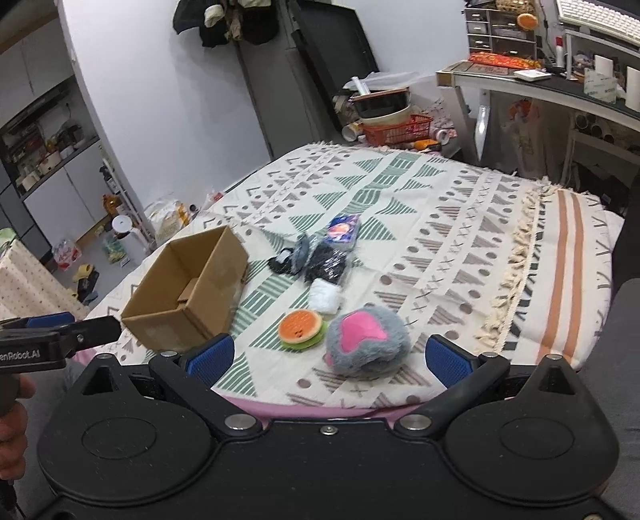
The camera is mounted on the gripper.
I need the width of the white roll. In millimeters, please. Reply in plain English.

About 47 millimeters, judging by the image.

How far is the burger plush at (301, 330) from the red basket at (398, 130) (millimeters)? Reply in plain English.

About 635 millimeters, straight-line.

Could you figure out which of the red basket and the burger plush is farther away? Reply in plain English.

The red basket is deeper.

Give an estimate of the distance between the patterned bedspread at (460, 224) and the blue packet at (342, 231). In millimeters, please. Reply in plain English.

I get 208 millimeters.

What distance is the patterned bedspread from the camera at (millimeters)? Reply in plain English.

About 486 millimeters.

